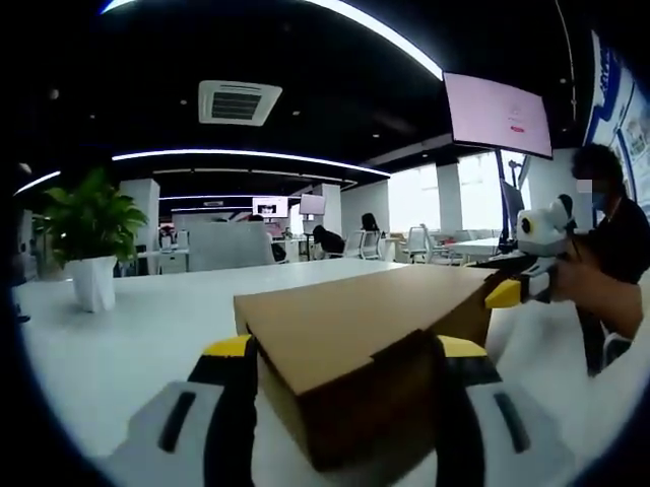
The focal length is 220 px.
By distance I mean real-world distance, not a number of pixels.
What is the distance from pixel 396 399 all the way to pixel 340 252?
319.6cm

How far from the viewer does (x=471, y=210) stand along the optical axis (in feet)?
13.62

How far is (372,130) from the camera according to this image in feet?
11.67

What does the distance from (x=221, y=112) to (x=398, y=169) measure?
4.68 metres

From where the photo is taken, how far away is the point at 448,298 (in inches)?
6.13

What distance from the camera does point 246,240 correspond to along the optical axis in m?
1.08

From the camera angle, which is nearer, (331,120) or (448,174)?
(331,120)

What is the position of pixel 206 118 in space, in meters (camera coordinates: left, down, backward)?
(1.710, -1.632, -1.955)

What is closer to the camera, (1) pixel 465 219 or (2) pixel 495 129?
(2) pixel 495 129

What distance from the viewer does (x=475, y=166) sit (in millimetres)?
3938

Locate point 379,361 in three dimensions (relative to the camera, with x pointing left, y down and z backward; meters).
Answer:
(-0.018, 0.054, -0.089)

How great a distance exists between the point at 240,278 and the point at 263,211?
2.91 metres

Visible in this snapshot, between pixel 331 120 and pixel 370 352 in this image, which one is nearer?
pixel 370 352

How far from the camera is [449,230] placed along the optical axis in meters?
4.62

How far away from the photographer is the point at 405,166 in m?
5.29

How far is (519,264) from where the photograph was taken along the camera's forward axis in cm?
23.7

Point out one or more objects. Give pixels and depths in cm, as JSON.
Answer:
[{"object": "shoe box", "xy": [355, 330], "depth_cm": 11.6}]

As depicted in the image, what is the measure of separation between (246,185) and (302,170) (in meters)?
1.67
